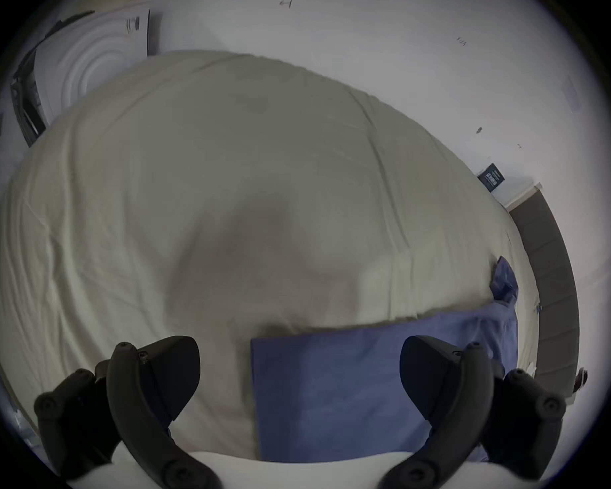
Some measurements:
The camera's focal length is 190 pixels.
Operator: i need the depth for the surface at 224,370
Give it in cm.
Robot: 10.4 cm
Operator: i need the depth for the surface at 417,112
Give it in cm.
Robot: 58.8 cm
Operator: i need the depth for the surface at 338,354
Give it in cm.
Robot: 13.6 cm
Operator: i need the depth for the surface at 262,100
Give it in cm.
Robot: 25.8 cm
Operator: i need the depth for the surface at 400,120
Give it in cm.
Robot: 47.9 cm
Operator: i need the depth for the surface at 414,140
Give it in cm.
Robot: 41.7 cm
